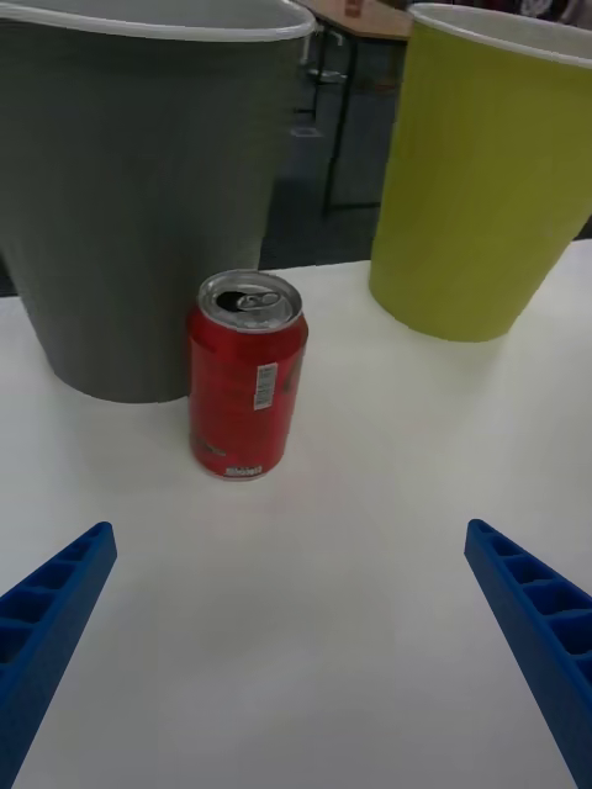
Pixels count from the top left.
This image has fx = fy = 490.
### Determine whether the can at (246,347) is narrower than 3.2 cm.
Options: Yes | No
No

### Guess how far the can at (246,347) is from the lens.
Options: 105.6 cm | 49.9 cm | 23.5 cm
23.5 cm

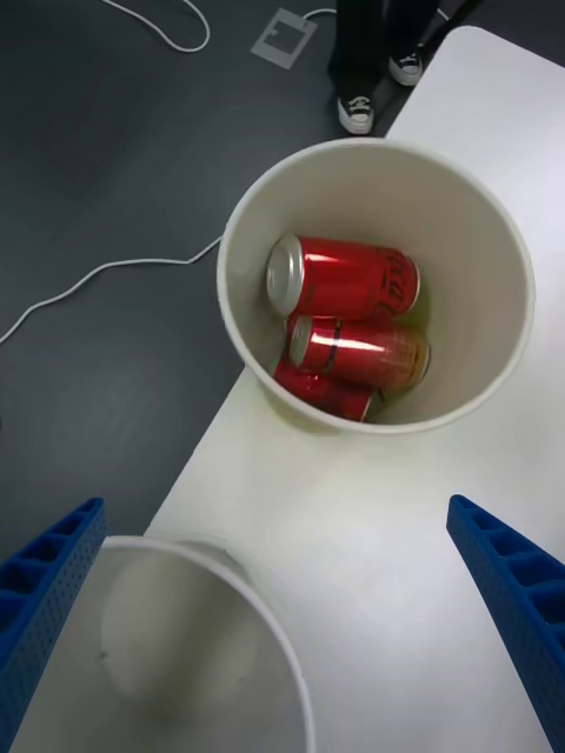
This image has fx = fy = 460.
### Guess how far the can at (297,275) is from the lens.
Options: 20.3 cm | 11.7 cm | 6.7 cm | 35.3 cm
35.3 cm

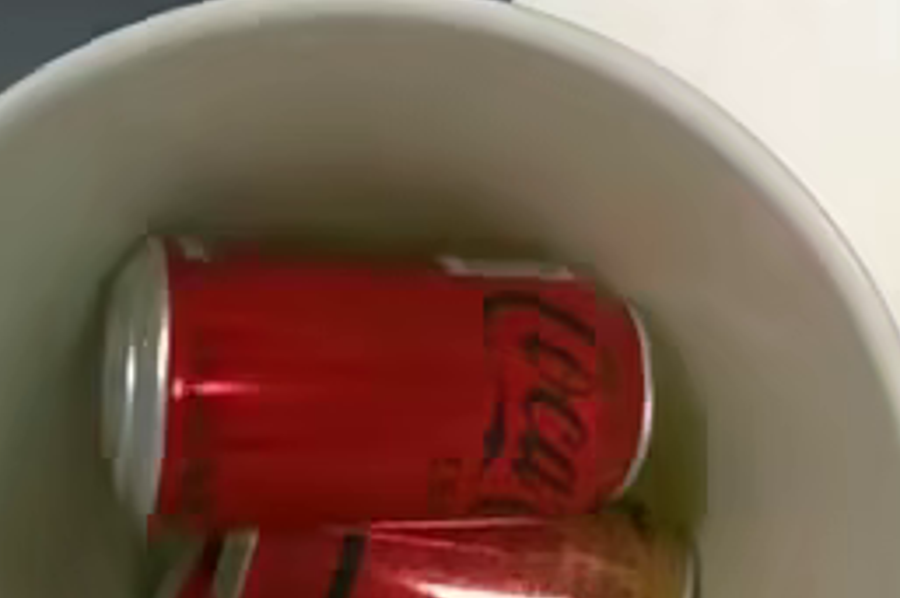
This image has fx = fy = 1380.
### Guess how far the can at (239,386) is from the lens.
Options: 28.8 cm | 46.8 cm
28.8 cm

